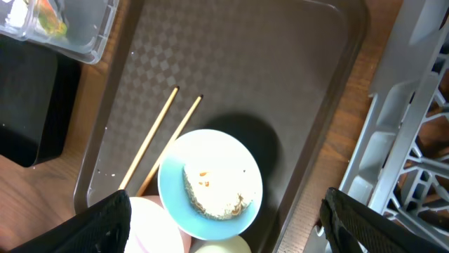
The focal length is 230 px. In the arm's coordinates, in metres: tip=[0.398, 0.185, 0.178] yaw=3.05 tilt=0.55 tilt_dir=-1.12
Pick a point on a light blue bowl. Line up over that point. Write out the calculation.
Light blue bowl: at (208, 145)
Going straight down, the gripper lands at: (270, 159)
Offset right in the image ≈ -0.072 m
Offset up in the image ≈ 0.017 m
Image right, in the arm's axes = (cos(yaw), sin(yaw)) = (cos(3.05), sin(3.05)) = (-0.996, 0.091)
Image up, in the arm's axes = (-sin(yaw), cos(yaw)) = (-0.091, -0.996)
Move = offset right · image right + offset up · image up = -0.072 · (-0.996, 0.091) + 0.017 · (-0.091, -0.996) = (0.070, -0.023) m
Target = tip + move = (0.398, 0.185) + (0.070, -0.023) = (0.468, 0.162) m
Length of the move = √(0.070² + (-0.023)²) = 0.074 m
Lined up already (within 0.02 m)? 0.074 ≥ 0.02, so no
